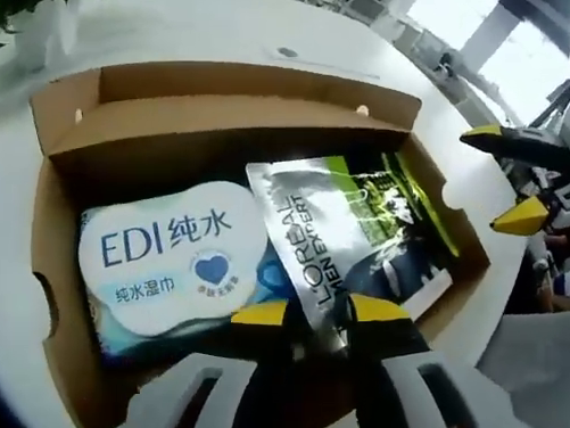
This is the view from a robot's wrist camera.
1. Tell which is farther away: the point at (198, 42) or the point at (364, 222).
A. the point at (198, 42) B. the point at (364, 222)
A. the point at (198, 42)
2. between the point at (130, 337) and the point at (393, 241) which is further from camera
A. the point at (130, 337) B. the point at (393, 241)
B. the point at (393, 241)
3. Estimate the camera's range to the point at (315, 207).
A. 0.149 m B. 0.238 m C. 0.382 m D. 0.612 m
A. 0.149 m
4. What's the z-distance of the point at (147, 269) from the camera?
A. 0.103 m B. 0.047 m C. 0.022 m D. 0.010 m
A. 0.103 m
